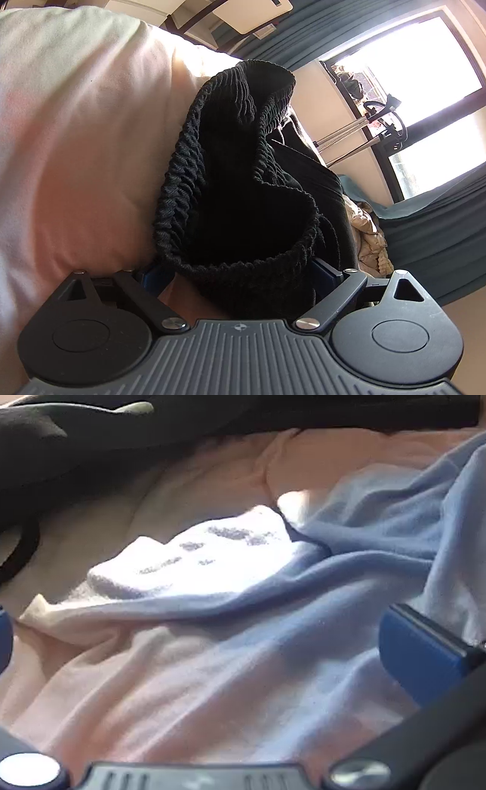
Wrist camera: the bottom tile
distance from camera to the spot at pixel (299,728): 195 mm.
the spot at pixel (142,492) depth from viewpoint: 393 mm.
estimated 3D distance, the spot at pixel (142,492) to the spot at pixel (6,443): 103 mm.
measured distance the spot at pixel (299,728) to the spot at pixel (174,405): 273 mm.
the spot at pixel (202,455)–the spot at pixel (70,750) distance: 279 mm.
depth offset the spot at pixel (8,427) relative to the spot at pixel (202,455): -80 mm.
